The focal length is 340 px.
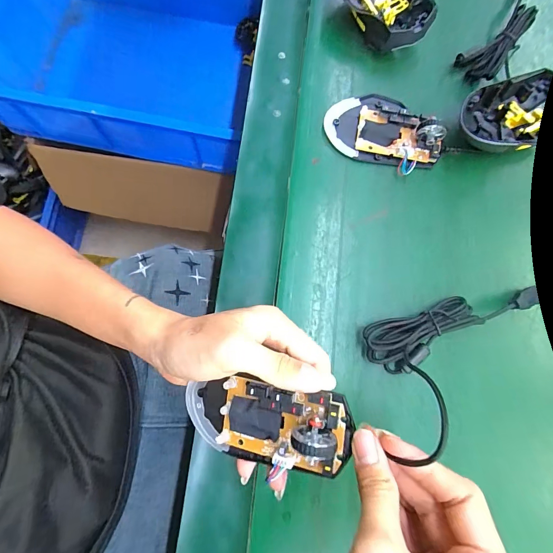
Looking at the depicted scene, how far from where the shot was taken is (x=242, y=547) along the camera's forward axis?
25.6cm

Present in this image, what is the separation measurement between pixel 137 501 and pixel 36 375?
6.54 inches

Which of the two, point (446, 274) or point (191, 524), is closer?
point (191, 524)

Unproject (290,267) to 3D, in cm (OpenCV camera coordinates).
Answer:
(1.2, -0.8, 30.1)

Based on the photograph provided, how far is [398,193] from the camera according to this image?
319 millimetres

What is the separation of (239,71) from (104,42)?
0.30 metres

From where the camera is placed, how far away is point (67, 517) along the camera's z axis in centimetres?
26.2

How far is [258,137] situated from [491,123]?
223mm

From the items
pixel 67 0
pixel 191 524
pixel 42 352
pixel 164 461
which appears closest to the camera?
pixel 191 524

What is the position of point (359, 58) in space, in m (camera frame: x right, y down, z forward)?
(0.086, -0.226, 0.343)

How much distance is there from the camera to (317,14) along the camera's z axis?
0.36 metres

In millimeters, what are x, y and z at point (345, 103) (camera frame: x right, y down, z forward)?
(68, -171, 329)

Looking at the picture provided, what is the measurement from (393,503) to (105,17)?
981 millimetres

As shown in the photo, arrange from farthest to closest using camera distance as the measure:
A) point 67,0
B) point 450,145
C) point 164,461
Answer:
1. point 67,0
2. point 164,461
3. point 450,145

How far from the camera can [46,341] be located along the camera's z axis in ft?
0.96

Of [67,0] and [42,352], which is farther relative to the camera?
[67,0]

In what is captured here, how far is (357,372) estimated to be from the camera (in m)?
0.28

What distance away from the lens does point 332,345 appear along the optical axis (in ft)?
0.95

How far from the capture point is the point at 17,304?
0.29 metres

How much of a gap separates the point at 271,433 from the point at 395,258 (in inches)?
7.30

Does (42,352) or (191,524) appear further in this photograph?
(42,352)

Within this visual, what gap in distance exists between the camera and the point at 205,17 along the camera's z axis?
2.492ft

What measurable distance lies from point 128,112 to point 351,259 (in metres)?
0.46
